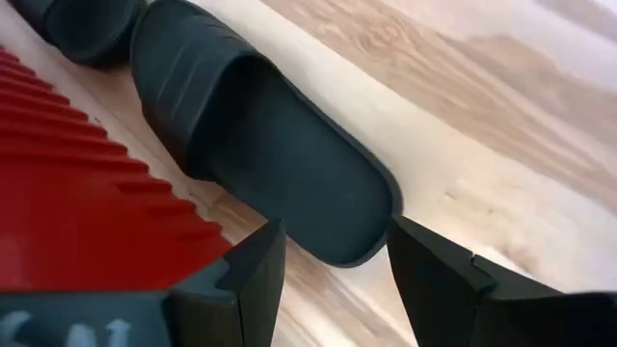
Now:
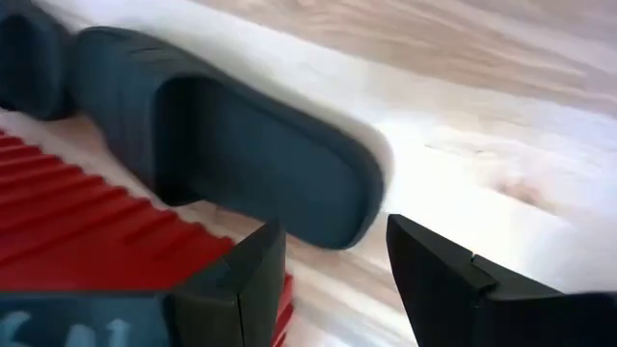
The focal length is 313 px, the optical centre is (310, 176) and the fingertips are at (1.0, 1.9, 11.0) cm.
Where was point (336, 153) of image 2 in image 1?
[373, 171]
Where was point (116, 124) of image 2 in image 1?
[168, 80]
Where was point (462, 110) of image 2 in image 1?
[487, 171]
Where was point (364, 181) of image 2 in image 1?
[390, 204]
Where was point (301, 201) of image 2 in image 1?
[317, 208]
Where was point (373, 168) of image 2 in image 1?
[398, 199]
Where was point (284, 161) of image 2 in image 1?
[316, 166]
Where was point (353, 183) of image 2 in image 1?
[378, 206]
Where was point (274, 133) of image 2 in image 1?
[316, 138]
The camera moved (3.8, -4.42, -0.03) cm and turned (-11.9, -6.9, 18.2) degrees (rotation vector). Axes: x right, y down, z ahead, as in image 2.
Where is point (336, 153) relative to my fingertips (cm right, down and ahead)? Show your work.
In image 1: (373, 171)
Lens distortion: small
Without the rotation = (373, 171) rotated by (11.9, 6.9, -18.2) degrees = (400, 77)
Disparity in y = 77 - 153 = -76 px
Pixels from centre = 77 - 176 = -99 px
Depth = (focal length * move down - pixels from centre * move ahead) / disparity = (313 * (-4.42) - (-99) * (-0.03)) / (-76) = (-1383.46 - 2.97) / (-76) = -1386.43 / (-76) = 18.2 cm
Right of the camera = (x - centre x) * depth / focal length = (336 - 310) * 18.2 / 313 = 1.5 cm
Down from the camera = (y - centre y) * depth / focal length = (153 - 176) * 18.2 / 313 = -1.3 cm
Offset = (right, down, depth) - fingertips = (1.5, -1.3, 18.2) - (1.0, 1.9, 11.0) = (0.5, -3.2, 7.2) cm
Would the fingertips close on that exact spot? no
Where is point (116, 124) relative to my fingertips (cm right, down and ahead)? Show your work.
In image 1: (168, 80)
Lens distortion: small
Without the rotation = (168, 80) rotated by (11.9, 6.9, -18.2) degrees = (169, 58)
Disparity in y = 58 - 124 = -66 px
Pixels from centre = 58 - 176 = -118 px
Depth = (focal length * move down - pixels from centre * move ahead) / disparity = (313 * (-4.42) - (-118) * (-0.03)) / (-66) = (-1383.46 - 3.54) / (-66) = -1387 / (-66) = 21.0 cm
Right of the camera = (x - centre x) * depth / focal length = (116 - 310) * 21.0 / 313 = -13.0 cm
Down from the camera = (y - centre y) * depth / focal length = (124 - 176) * 21.0 / 313 = -3.5 cm
Offset = (right, down, depth) - fingertips = (-13.0, -3.5, 21.0) - (1.0, 1.9, 11.0) = (-14.0, -5.4, 10.0) cm
Would the fingertips close on that exact spot? no
